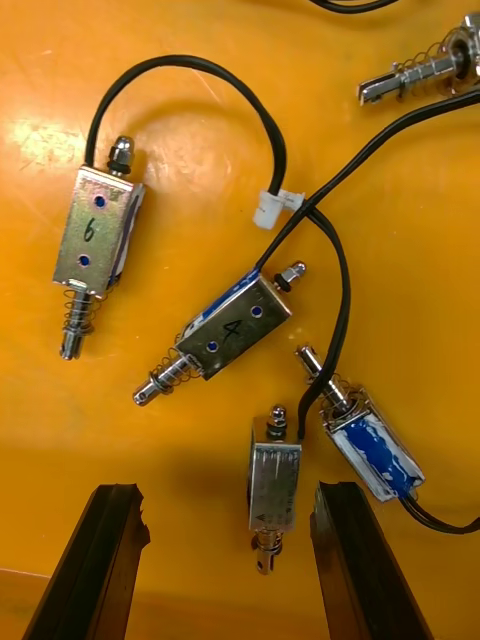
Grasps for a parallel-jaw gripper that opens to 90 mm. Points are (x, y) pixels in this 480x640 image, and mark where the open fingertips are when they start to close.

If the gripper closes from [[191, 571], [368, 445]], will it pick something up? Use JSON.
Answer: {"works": false, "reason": "blocked"}

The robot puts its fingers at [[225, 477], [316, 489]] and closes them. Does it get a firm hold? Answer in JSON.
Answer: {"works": true}

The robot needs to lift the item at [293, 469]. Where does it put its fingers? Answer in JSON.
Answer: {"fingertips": [[212, 479], [328, 492]]}

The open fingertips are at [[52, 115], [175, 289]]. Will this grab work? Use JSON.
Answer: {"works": true}

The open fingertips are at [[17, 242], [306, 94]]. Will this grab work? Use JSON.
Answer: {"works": true}

